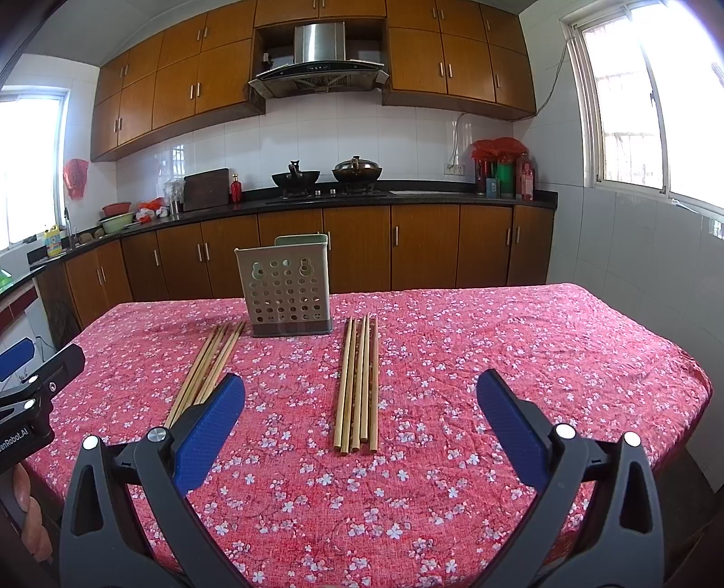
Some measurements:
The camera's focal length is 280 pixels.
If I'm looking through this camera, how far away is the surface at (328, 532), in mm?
145 millimeters.

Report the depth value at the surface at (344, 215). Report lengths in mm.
1470 millimeters.

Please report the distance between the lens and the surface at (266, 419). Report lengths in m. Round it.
0.25 meters.

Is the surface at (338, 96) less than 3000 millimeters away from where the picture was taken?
Yes.

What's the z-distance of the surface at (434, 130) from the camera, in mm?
1803 millimeters.

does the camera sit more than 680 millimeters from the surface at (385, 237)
Yes.

